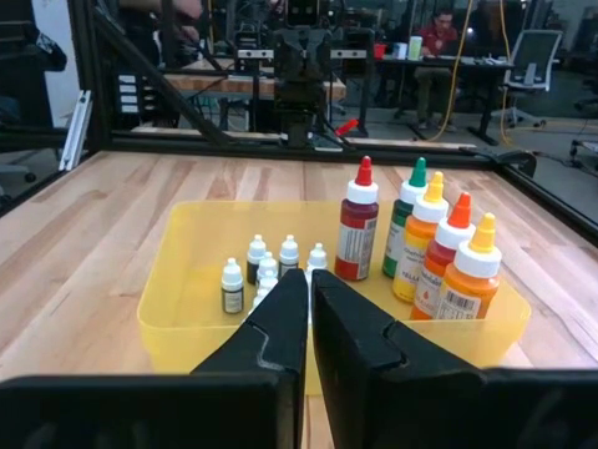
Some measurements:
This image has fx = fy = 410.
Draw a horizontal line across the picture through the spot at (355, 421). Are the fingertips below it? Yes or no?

No

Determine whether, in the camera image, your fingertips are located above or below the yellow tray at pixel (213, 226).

Below

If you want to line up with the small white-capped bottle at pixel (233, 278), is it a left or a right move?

Left

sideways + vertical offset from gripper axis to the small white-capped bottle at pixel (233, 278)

Left by 0.046 meters and down by 0.107 meters

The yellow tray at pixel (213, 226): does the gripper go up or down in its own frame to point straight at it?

Down

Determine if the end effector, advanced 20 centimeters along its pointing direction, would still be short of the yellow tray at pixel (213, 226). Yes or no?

Yes

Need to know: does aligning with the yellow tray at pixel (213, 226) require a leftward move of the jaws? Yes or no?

Yes

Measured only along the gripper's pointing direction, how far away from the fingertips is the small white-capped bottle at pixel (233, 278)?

Around 0.204 meters

